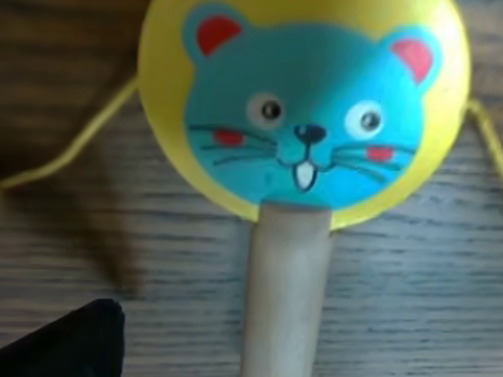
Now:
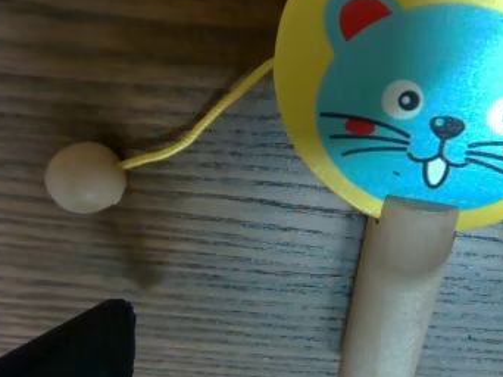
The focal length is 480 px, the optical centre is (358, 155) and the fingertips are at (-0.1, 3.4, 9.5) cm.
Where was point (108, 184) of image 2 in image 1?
out of view
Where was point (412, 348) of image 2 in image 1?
[303, 344]
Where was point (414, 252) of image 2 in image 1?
[293, 253]
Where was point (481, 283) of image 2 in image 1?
[374, 277]
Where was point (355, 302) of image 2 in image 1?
[248, 304]
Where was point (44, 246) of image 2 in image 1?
out of view
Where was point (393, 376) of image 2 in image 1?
[288, 373]
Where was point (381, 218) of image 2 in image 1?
[259, 222]
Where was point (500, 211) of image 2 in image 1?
[370, 209]
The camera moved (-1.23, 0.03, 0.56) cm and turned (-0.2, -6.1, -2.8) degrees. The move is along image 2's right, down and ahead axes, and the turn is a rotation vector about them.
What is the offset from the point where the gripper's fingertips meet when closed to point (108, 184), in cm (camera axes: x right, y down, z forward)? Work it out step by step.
In image 1: out of view, so can't triangulate
Depth by eye ≈ 8.2 cm
Right of the camera = (x - centre x) * depth / focal length = (108 - 358) * 8.2 / 480 = -4.3 cm
Down from the camera = (y - centre y) * depth / focal length = (184 - 155) * 8.2 / 480 = 0.5 cm
From the fingertips = (right, down, depth) - fingertips = (-4.3, 0.5, 8.2) - (-0.1, 3.4, 9.5) = (-4.2, -2.9, -1.3) cm
Is that point where the fingertips would close? no
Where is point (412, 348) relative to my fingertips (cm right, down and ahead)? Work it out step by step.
In image 1: (303, 344)
Lens distortion: small
With the camera's turn undone = (303, 344) rotated by (0.2, 6.1, 2.8) degrees = (345, 339)
Disparity in x = 345 - 412 = -67 px
Pixels from centre = 345 - 358 = -13 px
Depth = (focal length * move right - pixels from centre * move ahead) / disparity = (480 * (-1.23) - (-13) * 0.56) / (-67) = (-590.4 - (-7.28)) / (-67) = -583.12 / (-67) = 8.7 cm
Right of the camera = (x - centre x) * depth / focal length = (412 - 358) * 8.7 / 480 = 1.0 cm
Down from the camera = (y - centre y) * depth / focal length = (348 - 155) * 8.7 / 480 = 3.5 cm
From the fingertips = (right, down, depth) - fingertips = (1.0, 3.5, 8.7) - (-0.1, 3.4, 9.5) = (1.1, 0.1, -0.8) cm
Is that point where the fingertips would close? yes
